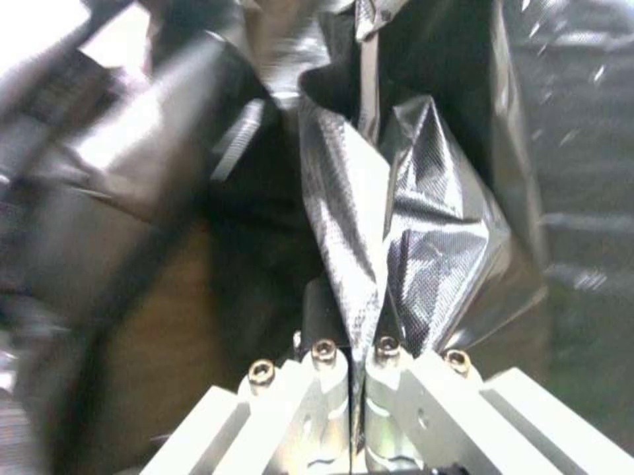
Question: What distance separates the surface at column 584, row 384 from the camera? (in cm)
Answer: That's 23.2 centimeters.

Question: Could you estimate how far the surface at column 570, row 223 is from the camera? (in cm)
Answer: Maybe 21.9 centimeters.

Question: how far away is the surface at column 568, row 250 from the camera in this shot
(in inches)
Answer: Depth: 8.8 inches.

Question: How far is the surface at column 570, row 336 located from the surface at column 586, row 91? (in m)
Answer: Looks like 0.128 meters.

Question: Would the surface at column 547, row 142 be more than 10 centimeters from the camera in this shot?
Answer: yep

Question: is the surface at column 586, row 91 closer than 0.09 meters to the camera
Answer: nope

